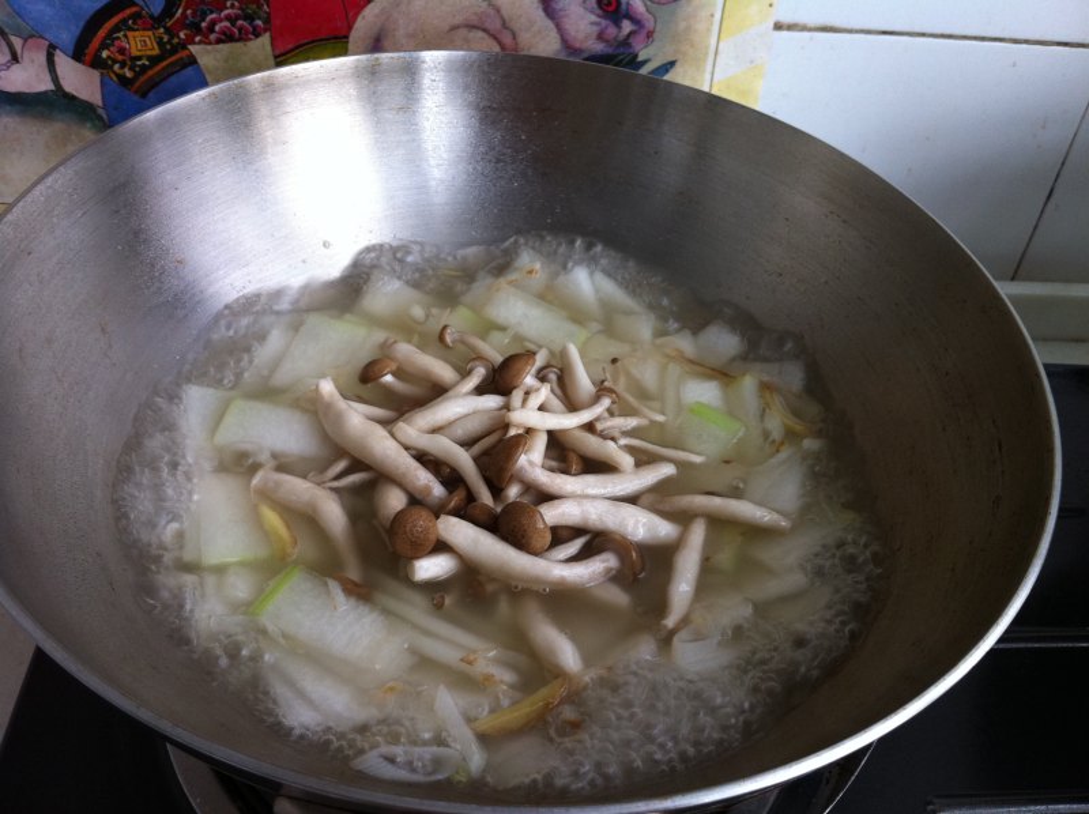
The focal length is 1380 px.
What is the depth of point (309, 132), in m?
0.503
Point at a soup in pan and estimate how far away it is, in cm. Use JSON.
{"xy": [502, 519], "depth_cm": 42.1}
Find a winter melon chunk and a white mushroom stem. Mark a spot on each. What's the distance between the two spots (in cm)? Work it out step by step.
Winter melon chunk: at (334, 625), depth ≈ 42.0 cm
White mushroom stem: at (520, 561), depth ≈ 42.1 cm
Difference in the image plane ≈ 6.0 cm
Depth difference = 42.1 − 42.0 = 0.1 cm
Straight-line distance = √(difference in the image plane² + depth difference²) = √(6.0² + 0.1²) = 6.0 cm
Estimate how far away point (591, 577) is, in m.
0.430
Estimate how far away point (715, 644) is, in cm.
42.3
